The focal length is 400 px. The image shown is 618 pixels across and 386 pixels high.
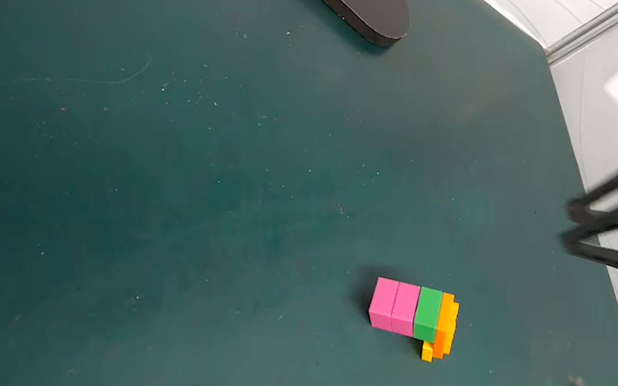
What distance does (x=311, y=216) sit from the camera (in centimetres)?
35.7

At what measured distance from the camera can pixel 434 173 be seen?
1.521 feet

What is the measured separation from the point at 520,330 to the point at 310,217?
1.010 feet

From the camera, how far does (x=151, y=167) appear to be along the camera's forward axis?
0.30 m

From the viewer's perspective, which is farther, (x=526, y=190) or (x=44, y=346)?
(x=526, y=190)

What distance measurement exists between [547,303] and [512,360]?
12.5cm

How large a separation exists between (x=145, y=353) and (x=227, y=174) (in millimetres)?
127

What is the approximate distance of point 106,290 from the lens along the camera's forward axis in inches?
10.59

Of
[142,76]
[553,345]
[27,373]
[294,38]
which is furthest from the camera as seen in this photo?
[553,345]

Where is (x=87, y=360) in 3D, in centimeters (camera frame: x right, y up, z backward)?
(-11.9, -8.7, -25.4)

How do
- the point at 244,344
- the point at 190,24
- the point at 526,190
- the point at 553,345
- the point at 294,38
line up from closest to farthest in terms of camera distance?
the point at 244,344 → the point at 190,24 → the point at 294,38 → the point at 553,345 → the point at 526,190

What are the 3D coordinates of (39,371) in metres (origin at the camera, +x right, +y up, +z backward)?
(-0.136, -0.088, -0.243)

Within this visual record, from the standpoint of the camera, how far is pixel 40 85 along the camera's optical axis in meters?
0.29

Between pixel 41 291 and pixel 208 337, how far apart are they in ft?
0.31

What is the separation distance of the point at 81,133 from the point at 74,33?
0.229 feet

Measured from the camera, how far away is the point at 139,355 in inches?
10.46

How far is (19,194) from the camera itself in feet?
0.87

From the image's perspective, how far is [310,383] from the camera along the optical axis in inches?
12.17

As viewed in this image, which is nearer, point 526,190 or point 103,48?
point 103,48

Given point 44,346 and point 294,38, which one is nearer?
point 44,346

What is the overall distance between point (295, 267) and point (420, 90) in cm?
29.3

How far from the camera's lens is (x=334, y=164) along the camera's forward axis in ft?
1.27

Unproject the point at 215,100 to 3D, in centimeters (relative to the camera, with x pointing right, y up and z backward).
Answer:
(-7.2, 7.1, -34.7)
